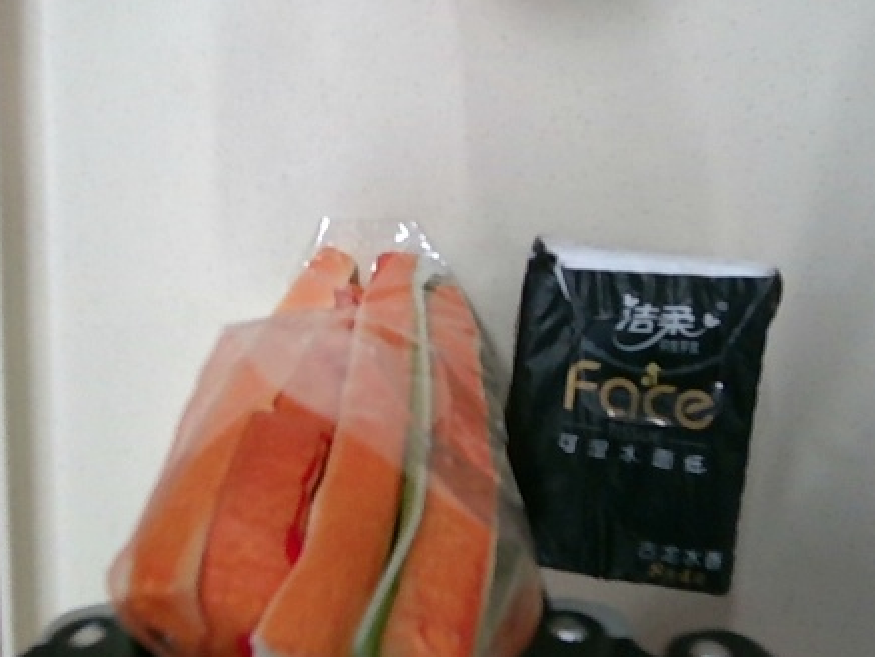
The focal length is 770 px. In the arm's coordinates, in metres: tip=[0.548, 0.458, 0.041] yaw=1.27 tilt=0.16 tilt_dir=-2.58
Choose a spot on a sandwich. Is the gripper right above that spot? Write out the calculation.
Sandwich: at (334, 496)
Spot straight below the gripper: (354, 551)
Gap right in the picture ≈ 0.008 m, after correcting for the viewing angle (in raw pixels, the point is left of the landing spot)
Gap up in the picture ≈ 0.026 m
Picture right, in the arm's axes = (cos(yaw), sin(yaw)) = (cos(1.27), sin(1.27)) = (0.296, 0.955)
Picture up, in the arm's axes = (-sin(yaw), cos(yaw)) = (-0.955, 0.296)
Move = gap right × picture right + gap up × picture up = 0.008 × (0.296, 0.955) + 0.026 × (-0.955, 0.296) = (-0.022, 0.015) m
New position = tip + move = (0.548, 0.458) + (-0.022, 0.015) = (0.526, 0.473) m
Length of the move = √((-0.022)² + 0.015²) = 0.027 m
Lined up (within 0.02 m)? 0.027 ≥ 0.02, so no
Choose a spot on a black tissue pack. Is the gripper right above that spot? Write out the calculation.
Black tissue pack: at (648, 406)
Spot straight below the gripper: (354, 551)
Gap right in the picture ≈ 0.061 m
Gap up in the picture ≈ 0.027 m
Picture right, in the arm's axes = (cos(yaw), sin(yaw)) = (cos(1.27), sin(1.27)) = (0.296, 0.955)
Picture up, in the arm's axes = (-sin(yaw), cos(yaw)) = (-0.955, 0.296)
Move = gap right × picture right + gap up × picture up = 0.061 × (0.296, 0.955) + 0.027 × (-0.955, 0.296) = (-0.008, 0.066) m
New position = tip + move = (0.548, 0.458) + (-0.008, 0.066) = (0.540, 0.524) m
Length of the move = √((-0.008)² + 0.066²) = 0.066 m
Lined up (within 0.02 m)? 0.066 ≥ 0.02, so no
